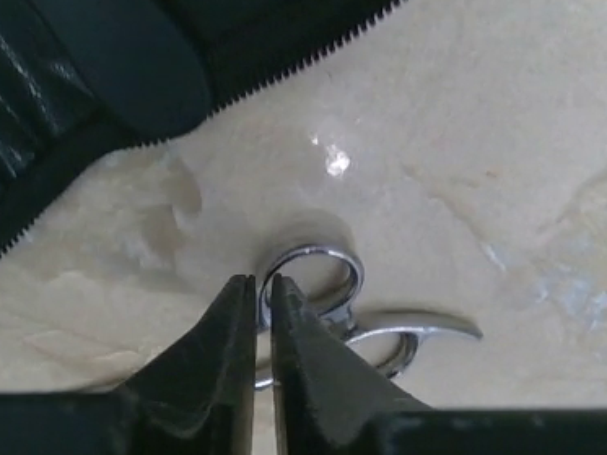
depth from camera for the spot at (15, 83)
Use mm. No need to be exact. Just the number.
124
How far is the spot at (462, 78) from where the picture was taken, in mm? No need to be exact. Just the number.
142
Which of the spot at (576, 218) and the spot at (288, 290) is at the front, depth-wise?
spot at (288, 290)
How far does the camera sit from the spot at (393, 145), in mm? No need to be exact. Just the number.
148
